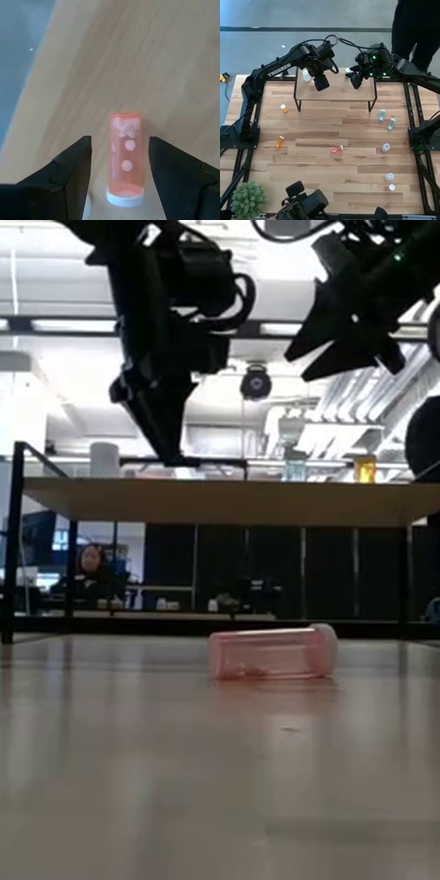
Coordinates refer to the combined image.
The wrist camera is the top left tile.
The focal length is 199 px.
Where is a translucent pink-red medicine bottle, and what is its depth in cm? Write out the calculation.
Pixel: (127, 157)
Edges: (124, 206), (128, 113)
Size in the image = √((128 - 124)² + (206 - 113)²) = 93 px
Real size ≈ 6.9 cm
Distance from the camera = focal length · real size / size in the image = 199 · 6.9 / 93 = 14.8 cm
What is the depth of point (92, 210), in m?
0.164
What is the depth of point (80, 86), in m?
0.155
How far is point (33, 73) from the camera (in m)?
0.161
